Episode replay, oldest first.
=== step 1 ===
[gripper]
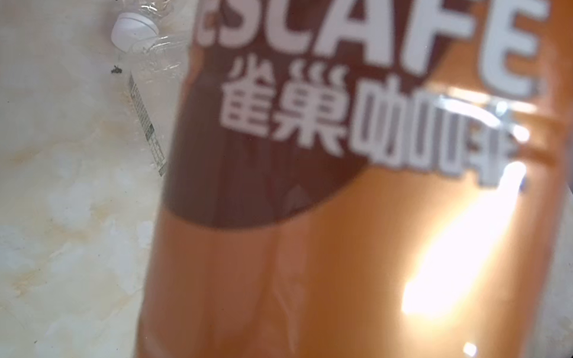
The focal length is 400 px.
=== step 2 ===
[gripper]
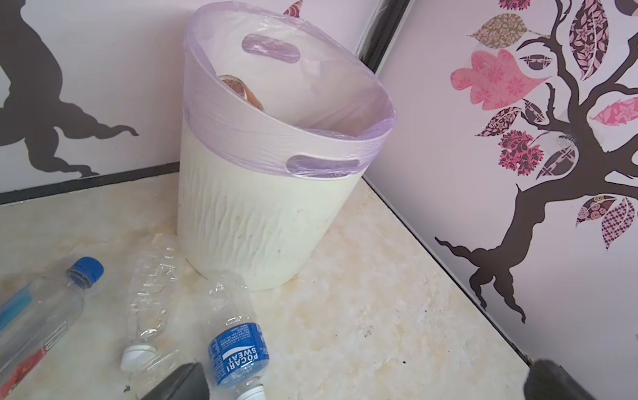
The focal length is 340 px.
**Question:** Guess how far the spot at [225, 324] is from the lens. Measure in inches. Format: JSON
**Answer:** {"result_in": 19.6}

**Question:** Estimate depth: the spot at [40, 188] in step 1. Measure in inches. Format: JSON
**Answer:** {"result_in": 10.3}

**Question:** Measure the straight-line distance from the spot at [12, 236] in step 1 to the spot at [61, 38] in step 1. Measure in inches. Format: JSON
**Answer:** {"result_in": 5.3}

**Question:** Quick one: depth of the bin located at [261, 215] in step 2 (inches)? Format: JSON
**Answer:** {"result_in": 16.5}

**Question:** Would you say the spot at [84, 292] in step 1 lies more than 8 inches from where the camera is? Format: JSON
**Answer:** {"result": true}

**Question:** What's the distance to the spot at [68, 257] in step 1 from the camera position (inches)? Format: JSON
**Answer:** {"result_in": 10.3}

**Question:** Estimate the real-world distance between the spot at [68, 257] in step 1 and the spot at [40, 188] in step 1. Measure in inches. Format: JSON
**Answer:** {"result_in": 1.8}

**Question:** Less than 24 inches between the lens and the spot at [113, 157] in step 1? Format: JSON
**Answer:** {"result": true}

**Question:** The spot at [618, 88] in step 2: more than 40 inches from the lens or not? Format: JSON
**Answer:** {"result": false}

